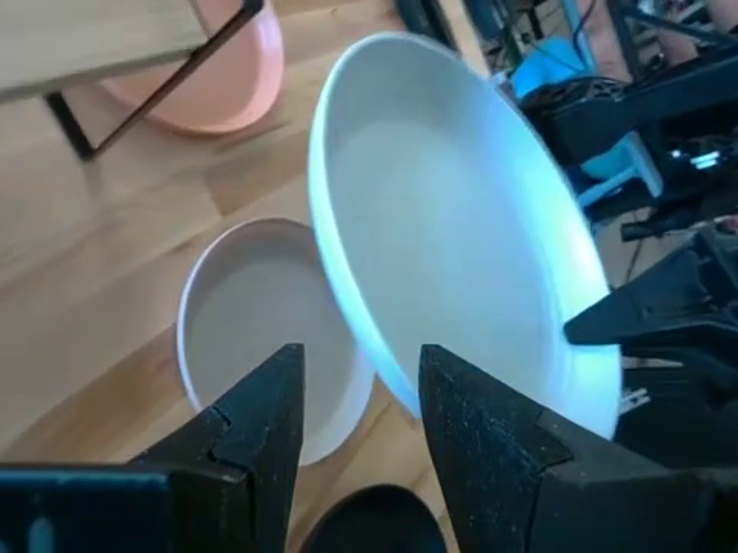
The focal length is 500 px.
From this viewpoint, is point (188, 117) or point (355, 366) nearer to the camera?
point (188, 117)

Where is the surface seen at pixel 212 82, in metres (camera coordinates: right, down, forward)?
(-0.122, -0.152, 0.380)

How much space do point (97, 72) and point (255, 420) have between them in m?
0.16

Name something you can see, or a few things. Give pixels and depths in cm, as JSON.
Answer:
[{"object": "shelf", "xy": [11, 56], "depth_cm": 14.3}]

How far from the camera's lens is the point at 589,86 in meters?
0.57

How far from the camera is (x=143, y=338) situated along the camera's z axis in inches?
12.00

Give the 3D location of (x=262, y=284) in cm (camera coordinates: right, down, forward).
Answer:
(-8.4, 0.7, 38.2)

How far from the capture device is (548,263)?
0.926ft

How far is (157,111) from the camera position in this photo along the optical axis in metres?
0.34

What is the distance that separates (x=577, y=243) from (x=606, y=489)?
251 mm

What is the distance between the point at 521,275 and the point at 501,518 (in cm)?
20.8

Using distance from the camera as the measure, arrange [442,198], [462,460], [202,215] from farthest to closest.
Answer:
[202,215] → [442,198] → [462,460]

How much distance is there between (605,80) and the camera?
581mm

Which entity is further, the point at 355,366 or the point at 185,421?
the point at 355,366

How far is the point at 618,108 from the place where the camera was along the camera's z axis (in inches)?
21.09

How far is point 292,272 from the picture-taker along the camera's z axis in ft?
1.34

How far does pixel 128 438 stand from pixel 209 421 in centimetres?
26.4

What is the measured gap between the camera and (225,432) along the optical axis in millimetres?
64
